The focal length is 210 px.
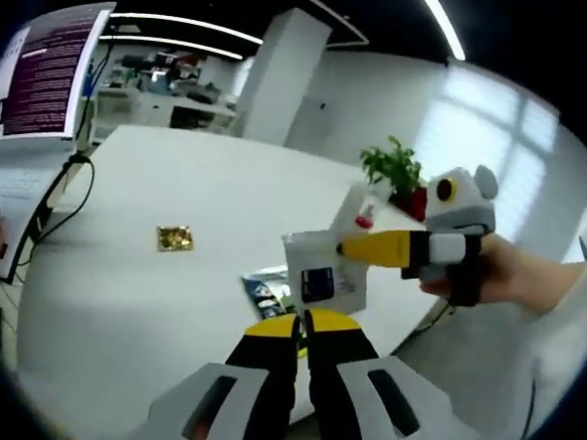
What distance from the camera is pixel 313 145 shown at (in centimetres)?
346.7

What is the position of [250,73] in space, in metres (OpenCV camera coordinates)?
(-0.670, -2.265, 2.637)

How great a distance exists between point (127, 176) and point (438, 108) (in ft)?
9.607

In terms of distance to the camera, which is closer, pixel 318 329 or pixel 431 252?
pixel 318 329

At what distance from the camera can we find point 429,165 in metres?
2.089

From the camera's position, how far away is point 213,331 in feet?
0.740

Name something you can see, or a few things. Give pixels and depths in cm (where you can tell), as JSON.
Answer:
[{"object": "dark sachet", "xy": [267, 294], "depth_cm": 30.8}, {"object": "small gold foil packet", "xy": [175, 238], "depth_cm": 32.9}, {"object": "large white table", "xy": [149, 294], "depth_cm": 22.3}, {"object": "white upright tube", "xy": [349, 209], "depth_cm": 31.3}, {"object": "red band", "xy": [364, 220]}]

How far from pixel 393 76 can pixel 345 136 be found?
1.229 meters

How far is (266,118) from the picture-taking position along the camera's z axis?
9.102ft

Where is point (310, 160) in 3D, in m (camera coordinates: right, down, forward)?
(0.110, -0.377, 1.297)

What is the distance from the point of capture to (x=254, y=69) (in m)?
2.545

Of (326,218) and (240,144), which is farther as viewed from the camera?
(240,144)

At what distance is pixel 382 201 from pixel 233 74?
5.605 m

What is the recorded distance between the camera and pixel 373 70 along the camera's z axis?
2464mm

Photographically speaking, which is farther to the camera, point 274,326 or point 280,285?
point 280,285

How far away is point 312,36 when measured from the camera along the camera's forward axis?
85.87 inches

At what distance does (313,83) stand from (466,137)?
2.841m

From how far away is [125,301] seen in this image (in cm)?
19.4
